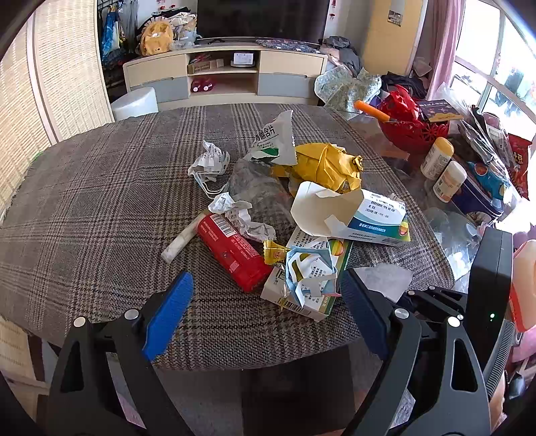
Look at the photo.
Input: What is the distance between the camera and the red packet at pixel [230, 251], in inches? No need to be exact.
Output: roughly 8 in
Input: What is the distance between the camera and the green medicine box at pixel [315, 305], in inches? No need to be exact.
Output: roughly 7 in
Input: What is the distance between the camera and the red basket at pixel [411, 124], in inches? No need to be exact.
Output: roughly 13 in
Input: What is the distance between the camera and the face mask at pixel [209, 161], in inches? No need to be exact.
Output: roughly 10 in
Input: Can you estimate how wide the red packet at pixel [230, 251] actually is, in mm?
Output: roughly 34 mm
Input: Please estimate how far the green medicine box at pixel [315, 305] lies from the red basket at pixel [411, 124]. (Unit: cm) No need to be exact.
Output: roughly 43 cm
